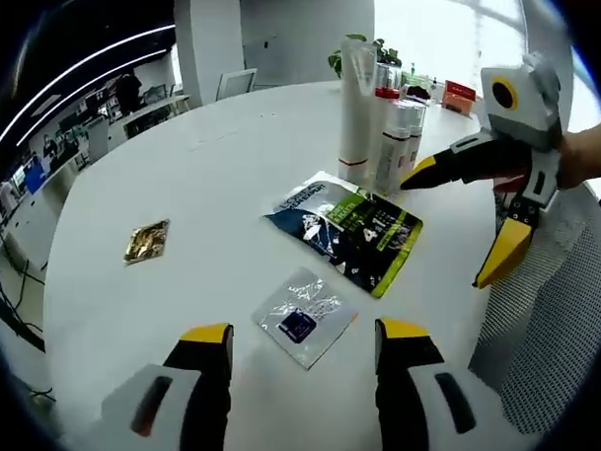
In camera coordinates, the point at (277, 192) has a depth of 273 millimeters.
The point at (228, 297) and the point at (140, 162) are 497 millimeters apart.
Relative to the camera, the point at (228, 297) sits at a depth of 170 millimeters.
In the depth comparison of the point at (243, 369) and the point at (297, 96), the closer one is the point at (243, 369).
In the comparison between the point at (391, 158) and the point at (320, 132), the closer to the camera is the point at (391, 158).
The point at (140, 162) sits 418 millimeters from the camera.
